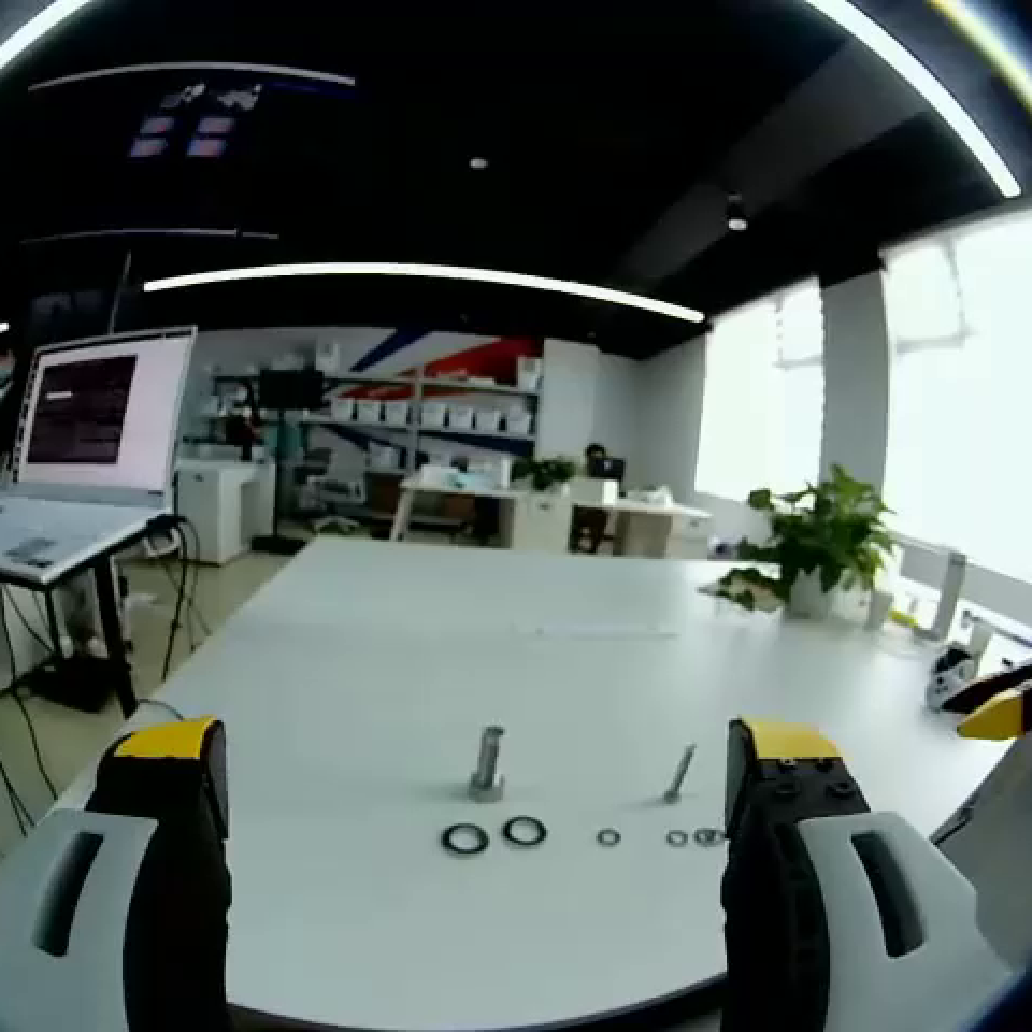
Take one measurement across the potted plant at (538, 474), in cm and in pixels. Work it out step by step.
Actual span: about 50.2 cm
Opposite edges: (514, 476), (575, 472)
Apparent span = sqrt((575 - 514)^2 + (476 - 472)^2) = 61 px
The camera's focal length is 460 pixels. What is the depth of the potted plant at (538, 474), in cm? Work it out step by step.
Depth = focal length * actual span / apparent span = 460 * 50.2 / 61 = 378.6 cm
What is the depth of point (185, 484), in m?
3.035
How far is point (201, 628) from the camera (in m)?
2.081
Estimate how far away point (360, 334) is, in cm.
547.7
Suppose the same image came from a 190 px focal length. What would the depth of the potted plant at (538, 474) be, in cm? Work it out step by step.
Depth = focal length * actual span / apparent span = 190 * 50.2 / 61 = 156.4 cm
